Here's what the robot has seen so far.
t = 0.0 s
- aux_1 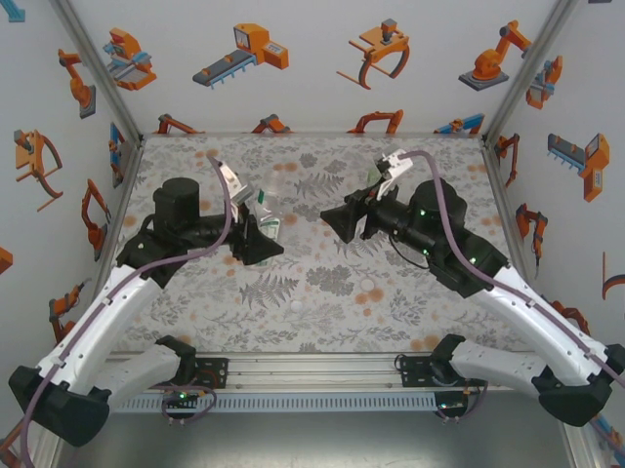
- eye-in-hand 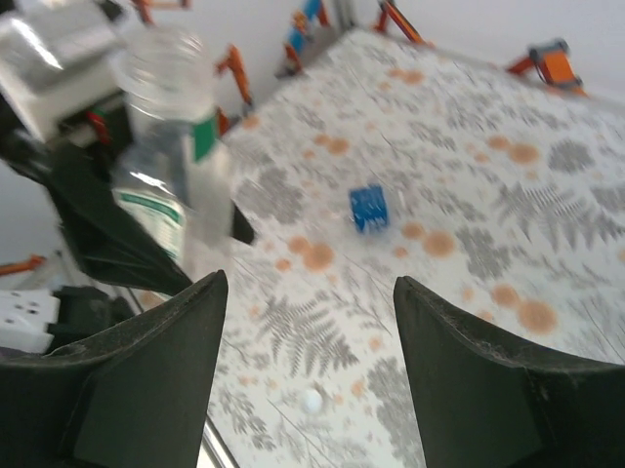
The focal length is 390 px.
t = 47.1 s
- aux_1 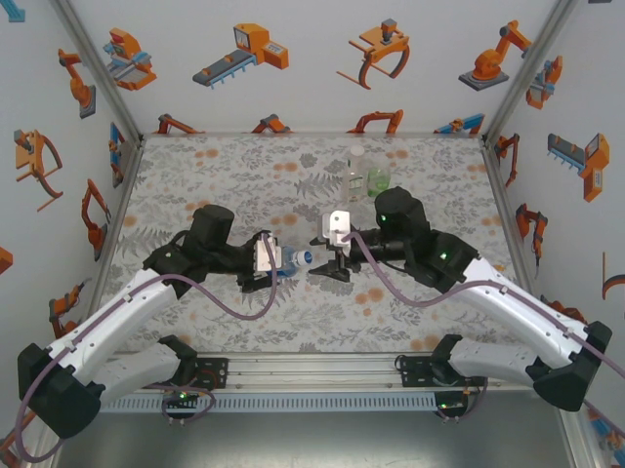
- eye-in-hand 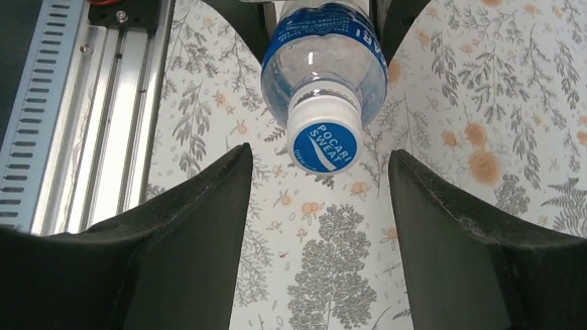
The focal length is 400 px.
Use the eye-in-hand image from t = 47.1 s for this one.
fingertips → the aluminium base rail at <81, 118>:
35 cm.
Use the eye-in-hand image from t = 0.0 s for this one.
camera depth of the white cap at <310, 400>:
47 cm.
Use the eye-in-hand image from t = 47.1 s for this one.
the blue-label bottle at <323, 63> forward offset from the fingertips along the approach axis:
5 cm.
